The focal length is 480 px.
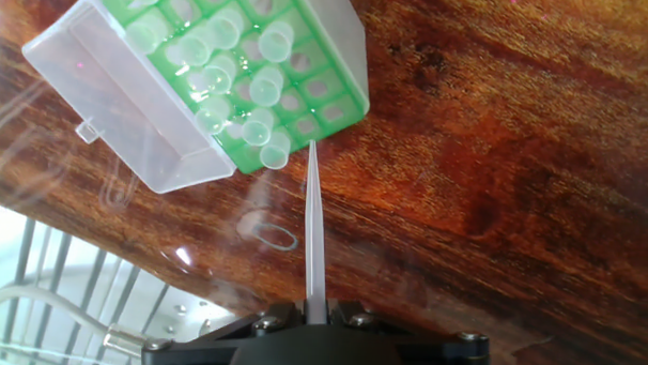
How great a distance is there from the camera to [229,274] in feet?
1.749

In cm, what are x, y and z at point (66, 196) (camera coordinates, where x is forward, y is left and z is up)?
(48.8, 25.8, -1.4)

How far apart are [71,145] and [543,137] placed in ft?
1.376

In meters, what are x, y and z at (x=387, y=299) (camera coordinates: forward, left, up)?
(0.537, -0.070, -0.129)

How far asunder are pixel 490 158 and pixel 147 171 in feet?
0.921

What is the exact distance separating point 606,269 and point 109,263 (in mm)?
521

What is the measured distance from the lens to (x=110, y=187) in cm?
47.6

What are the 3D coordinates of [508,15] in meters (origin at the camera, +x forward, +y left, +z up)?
(0.348, -0.133, 0.120)

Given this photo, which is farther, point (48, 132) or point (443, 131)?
point (48, 132)

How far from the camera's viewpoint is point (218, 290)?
548 mm

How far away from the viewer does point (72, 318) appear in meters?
0.552

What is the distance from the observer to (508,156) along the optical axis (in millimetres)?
417

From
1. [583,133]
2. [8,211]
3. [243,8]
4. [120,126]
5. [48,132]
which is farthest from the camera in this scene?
[8,211]

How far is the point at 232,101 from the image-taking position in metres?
0.253

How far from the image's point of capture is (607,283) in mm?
494

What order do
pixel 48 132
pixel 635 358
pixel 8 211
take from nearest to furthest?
pixel 48 132 < pixel 8 211 < pixel 635 358

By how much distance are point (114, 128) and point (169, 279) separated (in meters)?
0.257

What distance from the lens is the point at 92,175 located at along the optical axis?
0.468m

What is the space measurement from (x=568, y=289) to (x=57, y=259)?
55.3 cm

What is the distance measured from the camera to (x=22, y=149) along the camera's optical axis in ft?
1.499

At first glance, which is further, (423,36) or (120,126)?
(423,36)

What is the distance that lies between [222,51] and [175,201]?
276mm

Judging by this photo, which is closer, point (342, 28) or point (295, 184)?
point (342, 28)
